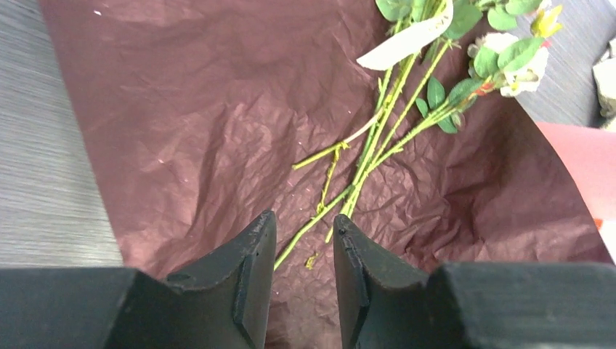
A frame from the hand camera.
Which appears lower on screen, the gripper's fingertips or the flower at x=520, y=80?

the gripper's fingertips

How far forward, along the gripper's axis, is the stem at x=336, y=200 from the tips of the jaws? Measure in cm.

13 cm

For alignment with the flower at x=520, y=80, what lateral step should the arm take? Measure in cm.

right by 29 cm

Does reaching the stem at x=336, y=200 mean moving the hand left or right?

right

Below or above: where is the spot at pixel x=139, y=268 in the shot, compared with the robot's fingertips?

below

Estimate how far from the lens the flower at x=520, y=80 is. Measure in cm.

42 cm

